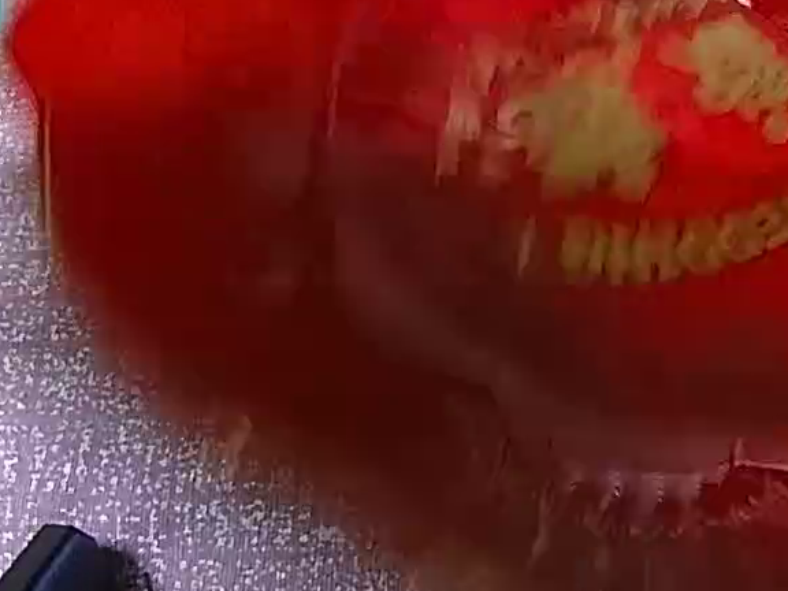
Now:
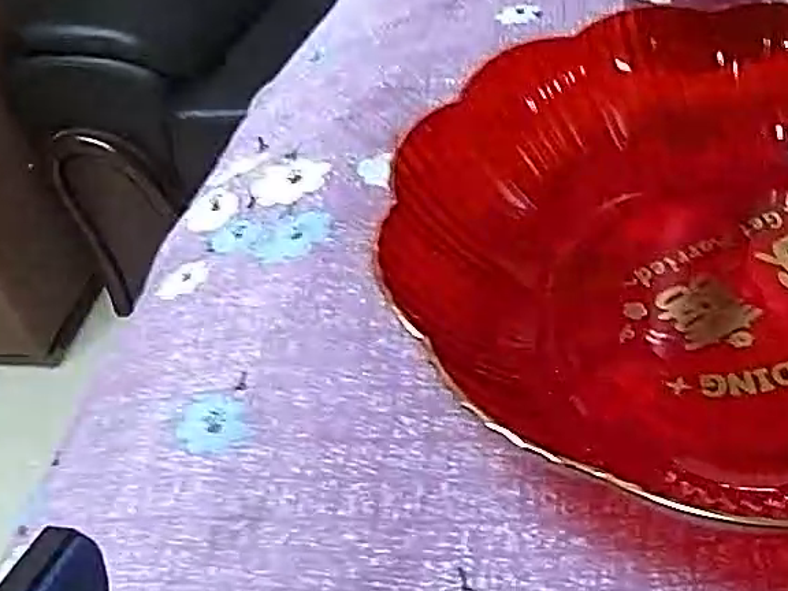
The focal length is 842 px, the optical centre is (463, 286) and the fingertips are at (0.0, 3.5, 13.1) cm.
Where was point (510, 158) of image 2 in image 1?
out of view
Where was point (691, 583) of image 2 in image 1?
out of view
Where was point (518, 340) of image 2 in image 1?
[267, 170]
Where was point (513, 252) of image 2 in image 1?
[276, 25]
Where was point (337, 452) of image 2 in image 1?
out of view
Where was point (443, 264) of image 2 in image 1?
[147, 52]
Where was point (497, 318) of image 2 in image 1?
[235, 134]
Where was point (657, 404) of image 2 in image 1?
[489, 290]
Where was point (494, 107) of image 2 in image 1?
out of view
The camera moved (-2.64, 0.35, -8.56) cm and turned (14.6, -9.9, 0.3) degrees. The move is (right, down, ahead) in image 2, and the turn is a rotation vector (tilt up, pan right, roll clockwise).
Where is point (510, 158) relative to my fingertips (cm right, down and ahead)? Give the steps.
Same point in image 1: out of view, so can't triangulate
Estimated depth ≈ 25.1 cm
Right of the camera = (x − centre x) × depth / focal length = (510 − 463) × 25.1 / 842 = 1.4 cm
Down from the camera = (y − centre y) × depth / focal length = (158 − 286) × 25.1 / 842 = -3.8 cm
Offset = (right, down, depth) − fingertips = (1.4, -3.8, 25.1) − (0.0, 3.5, 13.1) = (1.4, -7.3, 12.0) cm
If I closed now, would that point be between the fingertips? no
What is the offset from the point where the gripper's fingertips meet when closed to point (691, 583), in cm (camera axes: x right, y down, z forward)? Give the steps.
Same point in image 1: out of view, so can't triangulate
Estimated depth ≈ 17.7 cm
Right of the camera ≈ 5.2 cm
Down from the camera ≈ 6.7 cm
Offset = (right, down, depth) − fingertips = (5.2, 6.7, 17.7) − (0.0, 3.5, 13.1) = (5.2, 3.2, 4.6) cm
If I closed now, would that point be between the fingertips? no
